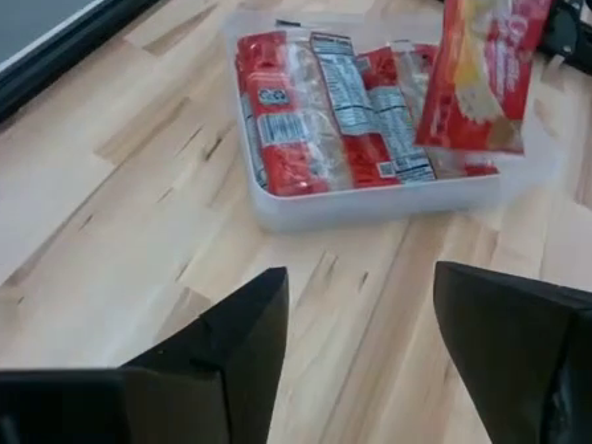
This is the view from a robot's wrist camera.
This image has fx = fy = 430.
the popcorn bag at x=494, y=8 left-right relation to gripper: Right.
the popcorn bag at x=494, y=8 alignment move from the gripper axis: 4.8 in right, 3.5 in up.
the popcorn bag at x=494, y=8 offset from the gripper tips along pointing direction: 10.2 in.
